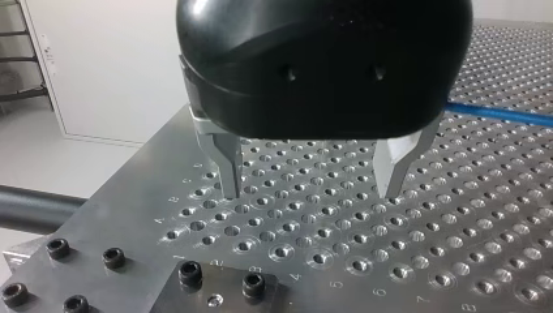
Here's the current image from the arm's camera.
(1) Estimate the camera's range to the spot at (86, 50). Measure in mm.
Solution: 1405 mm
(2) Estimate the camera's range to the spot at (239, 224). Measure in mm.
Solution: 223 mm
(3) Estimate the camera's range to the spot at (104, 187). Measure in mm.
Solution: 249 mm
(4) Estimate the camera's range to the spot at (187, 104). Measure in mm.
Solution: 359 mm
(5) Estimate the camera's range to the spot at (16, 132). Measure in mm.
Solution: 1665 mm
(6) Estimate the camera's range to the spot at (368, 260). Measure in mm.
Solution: 204 mm
